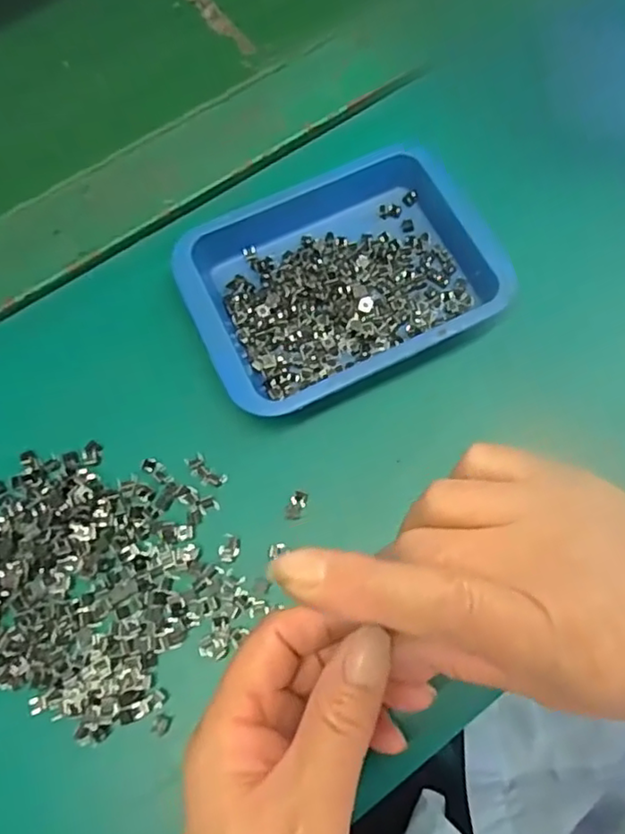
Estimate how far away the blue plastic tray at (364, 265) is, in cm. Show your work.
Edge pixels: (203, 343), (477, 212)
Physical size ≈ 16.4 cm
Apparent size = √((477 - 203)² + (343 - 212)²) = 304 px
Focal length ≈ 620 px
Distance from the camera = focal length · physical size / apparent size = 620 · 16.4 / 304 = 33.4 cm
